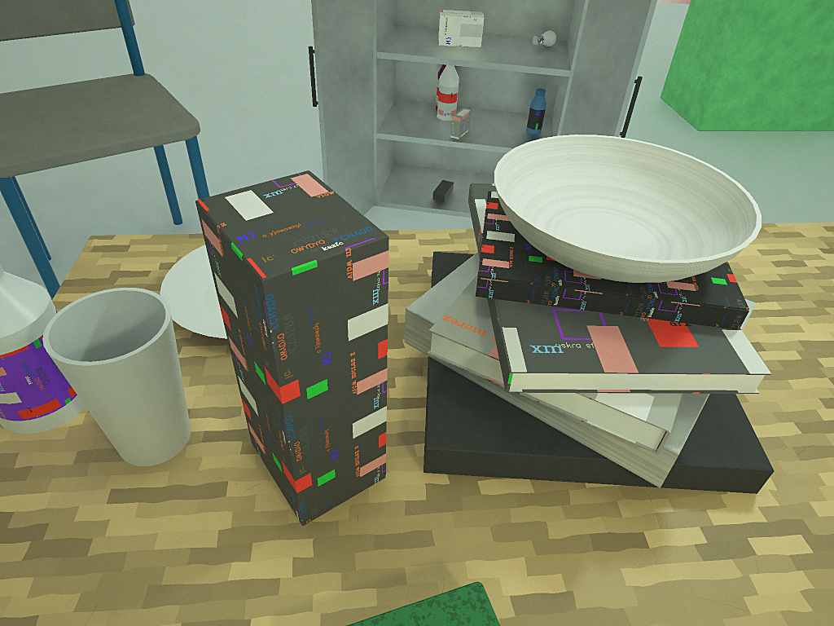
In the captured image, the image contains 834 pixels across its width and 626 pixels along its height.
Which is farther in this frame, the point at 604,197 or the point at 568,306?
the point at 604,197

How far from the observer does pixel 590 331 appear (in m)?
0.37

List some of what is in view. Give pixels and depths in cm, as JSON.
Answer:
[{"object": "bowl", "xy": [625, 207], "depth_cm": 45.3}, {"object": "cup", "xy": [130, 381], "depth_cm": 34.6}]

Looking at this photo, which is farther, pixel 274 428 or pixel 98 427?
pixel 98 427

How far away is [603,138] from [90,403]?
16.31 inches

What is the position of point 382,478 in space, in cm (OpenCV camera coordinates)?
(-2.4, 11.7, 40.6)

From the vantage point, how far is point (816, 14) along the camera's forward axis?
90.97 inches

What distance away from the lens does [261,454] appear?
0.41m

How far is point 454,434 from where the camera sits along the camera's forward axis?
1.325 feet

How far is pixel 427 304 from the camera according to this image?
0.45 metres

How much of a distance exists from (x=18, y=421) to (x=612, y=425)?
1.357 feet

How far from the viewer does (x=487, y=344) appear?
0.39m

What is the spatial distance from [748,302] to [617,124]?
106.1 cm

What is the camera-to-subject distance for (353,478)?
0.38m

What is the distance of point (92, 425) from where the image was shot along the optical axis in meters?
0.43

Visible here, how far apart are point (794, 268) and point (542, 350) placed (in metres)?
0.44

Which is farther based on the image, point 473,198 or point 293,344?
point 473,198

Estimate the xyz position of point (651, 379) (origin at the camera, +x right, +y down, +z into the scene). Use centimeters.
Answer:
(14.5, 4.1, 35.4)
